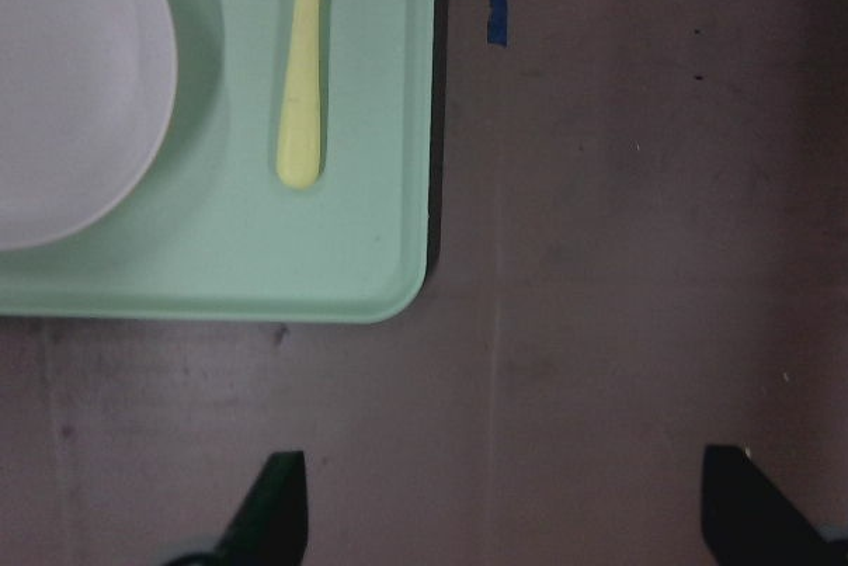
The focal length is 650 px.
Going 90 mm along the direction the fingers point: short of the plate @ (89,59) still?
Yes.
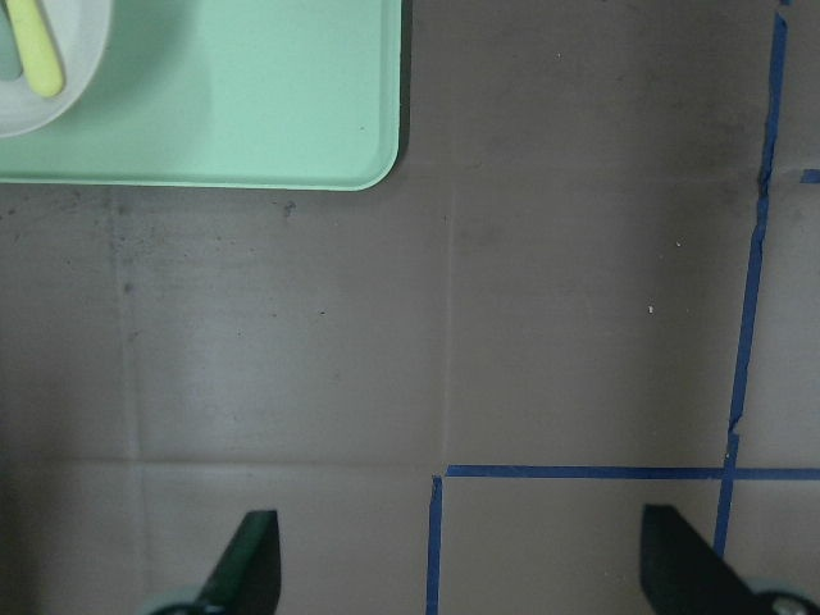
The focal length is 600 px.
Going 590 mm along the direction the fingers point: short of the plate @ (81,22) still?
No.
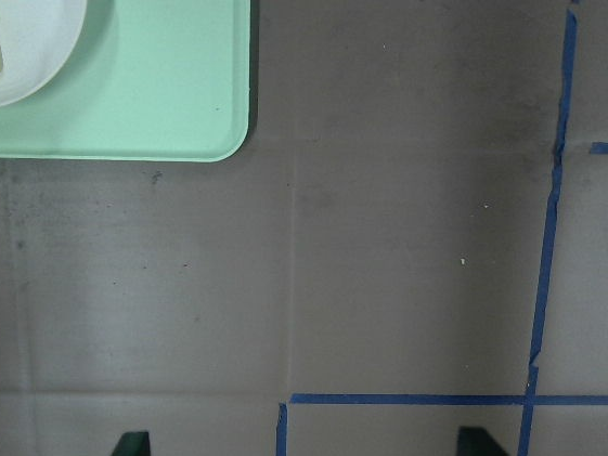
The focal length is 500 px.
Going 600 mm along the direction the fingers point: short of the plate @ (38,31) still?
No.
